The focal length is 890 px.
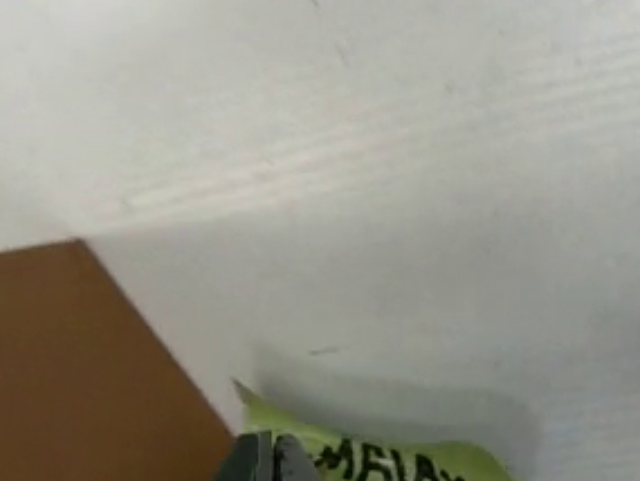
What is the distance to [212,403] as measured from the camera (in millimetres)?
287

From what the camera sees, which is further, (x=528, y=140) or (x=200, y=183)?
(x=200, y=183)

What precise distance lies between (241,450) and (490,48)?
0.486 feet

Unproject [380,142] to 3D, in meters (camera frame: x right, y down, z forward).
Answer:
(0.017, -0.027, 0.256)

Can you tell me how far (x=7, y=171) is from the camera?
0.310 metres

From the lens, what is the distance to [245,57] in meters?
0.270

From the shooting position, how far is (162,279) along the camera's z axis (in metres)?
0.290

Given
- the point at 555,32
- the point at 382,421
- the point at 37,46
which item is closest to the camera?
the point at 555,32

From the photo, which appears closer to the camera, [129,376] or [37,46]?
[129,376]

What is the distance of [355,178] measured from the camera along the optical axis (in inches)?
10.25

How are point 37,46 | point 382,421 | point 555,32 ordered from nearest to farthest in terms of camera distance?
point 555,32, point 382,421, point 37,46

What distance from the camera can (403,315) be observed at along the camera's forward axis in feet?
0.850

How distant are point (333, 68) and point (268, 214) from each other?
0.047 meters

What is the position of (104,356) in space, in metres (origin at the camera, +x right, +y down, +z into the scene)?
(-0.067, 0.036, 0.268)

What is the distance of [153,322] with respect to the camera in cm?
29.3

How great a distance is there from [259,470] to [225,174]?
164mm

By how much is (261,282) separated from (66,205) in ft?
0.254

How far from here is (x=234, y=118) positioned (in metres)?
0.273

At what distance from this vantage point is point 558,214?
0.239 metres

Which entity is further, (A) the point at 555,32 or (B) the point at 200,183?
(B) the point at 200,183

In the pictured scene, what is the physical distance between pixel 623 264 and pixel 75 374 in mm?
156

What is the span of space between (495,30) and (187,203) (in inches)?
4.21

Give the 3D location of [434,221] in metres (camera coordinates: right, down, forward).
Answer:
(0.032, -0.005, 0.252)
